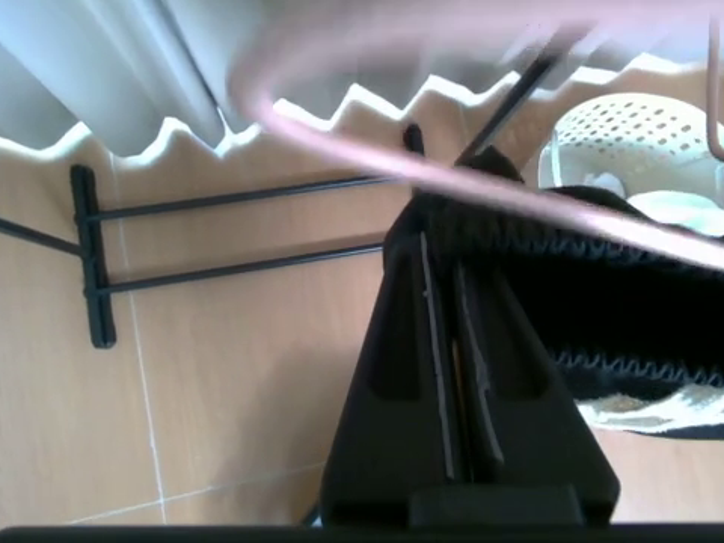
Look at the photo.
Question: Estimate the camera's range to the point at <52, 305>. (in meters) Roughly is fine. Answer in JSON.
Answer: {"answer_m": 1.08}

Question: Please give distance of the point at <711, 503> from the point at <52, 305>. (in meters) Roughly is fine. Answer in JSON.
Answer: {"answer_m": 1.54}

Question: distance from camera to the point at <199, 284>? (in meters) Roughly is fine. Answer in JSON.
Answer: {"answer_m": 1.11}

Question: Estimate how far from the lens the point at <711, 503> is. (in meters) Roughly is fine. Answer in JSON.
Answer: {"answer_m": 1.09}

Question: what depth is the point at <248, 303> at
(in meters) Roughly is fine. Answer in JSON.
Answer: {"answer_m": 1.11}

